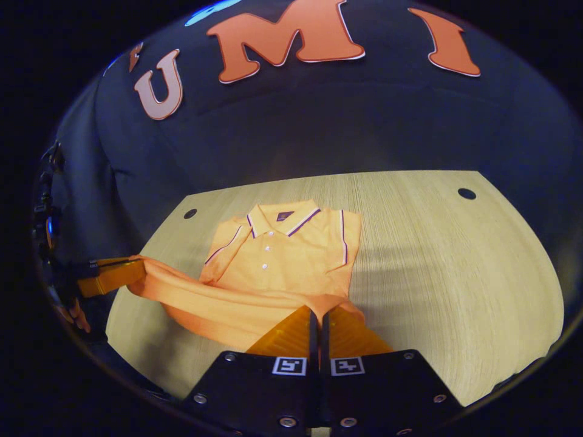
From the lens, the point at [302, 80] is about 340 millimetres away.
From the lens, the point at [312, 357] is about 73 millimetres away.
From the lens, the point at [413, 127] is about 368 millimetres away.
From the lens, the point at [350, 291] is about 256 millimetres away.
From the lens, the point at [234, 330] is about 199 millimetres away.
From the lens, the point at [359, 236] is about 336 millimetres away.
